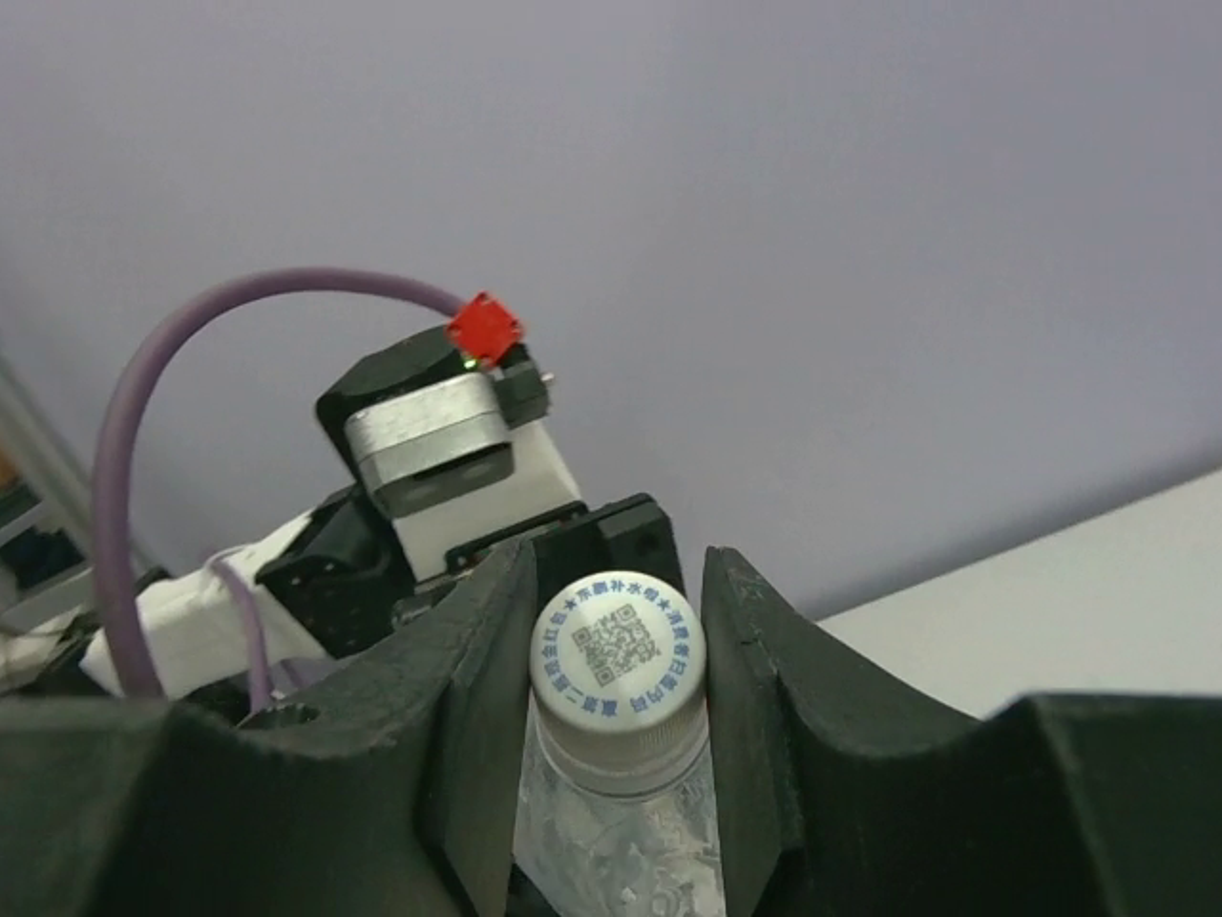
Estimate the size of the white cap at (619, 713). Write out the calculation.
Real size ≈ 3.5 cm
Opposite edges: (616, 571), (621, 795)
Size in pixels = √((621 - 616)² + (795 - 571)²) = 224 px
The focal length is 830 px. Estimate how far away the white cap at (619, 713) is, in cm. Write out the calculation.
Distance from the camera = focal length · real size / size in pixels = 830 · 3.5 / 224 = 13.0 cm
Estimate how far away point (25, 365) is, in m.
0.604
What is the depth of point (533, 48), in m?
0.569
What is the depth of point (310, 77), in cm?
55.3
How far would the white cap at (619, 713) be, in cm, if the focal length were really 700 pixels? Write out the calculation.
Distance from the camera = focal length · real size / size in pixels = 700 · 3.5 / 224 = 10.9 cm
